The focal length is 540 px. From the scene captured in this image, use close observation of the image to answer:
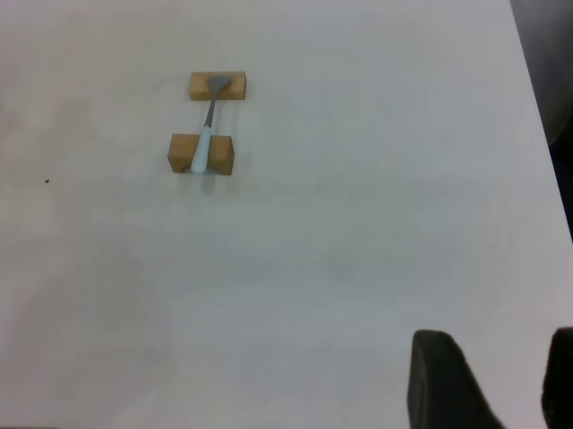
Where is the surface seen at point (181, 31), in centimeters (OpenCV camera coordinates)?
(-12.4, -23.3, 67.7)

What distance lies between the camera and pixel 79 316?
19.56 inches

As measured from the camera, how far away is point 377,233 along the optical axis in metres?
0.525

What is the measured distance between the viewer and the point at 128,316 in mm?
494

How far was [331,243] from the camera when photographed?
522mm

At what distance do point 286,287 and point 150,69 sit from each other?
324 millimetres

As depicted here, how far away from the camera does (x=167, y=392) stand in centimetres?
45.9

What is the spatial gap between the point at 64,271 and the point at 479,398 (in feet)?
1.607

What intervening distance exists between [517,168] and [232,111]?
12.06 inches

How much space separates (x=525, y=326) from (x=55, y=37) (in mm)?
619

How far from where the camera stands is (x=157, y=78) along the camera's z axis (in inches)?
25.19

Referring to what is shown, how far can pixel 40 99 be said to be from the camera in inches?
24.84

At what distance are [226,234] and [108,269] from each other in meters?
0.115

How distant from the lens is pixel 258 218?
54.0 centimetres

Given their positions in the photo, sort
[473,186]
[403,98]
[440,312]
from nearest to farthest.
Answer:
1. [440,312]
2. [473,186]
3. [403,98]

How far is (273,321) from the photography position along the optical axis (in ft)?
1.595

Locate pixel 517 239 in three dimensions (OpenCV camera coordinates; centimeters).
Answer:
(22.2, 1.9, 51.6)

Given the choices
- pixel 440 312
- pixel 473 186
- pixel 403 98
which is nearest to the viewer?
pixel 440 312

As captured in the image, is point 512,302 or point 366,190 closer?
point 512,302

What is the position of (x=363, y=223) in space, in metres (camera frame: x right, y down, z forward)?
(0.079, 0.004, 0.532)

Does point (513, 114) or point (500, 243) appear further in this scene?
point (513, 114)

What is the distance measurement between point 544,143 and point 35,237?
1.719 feet

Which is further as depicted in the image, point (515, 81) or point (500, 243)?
point (515, 81)
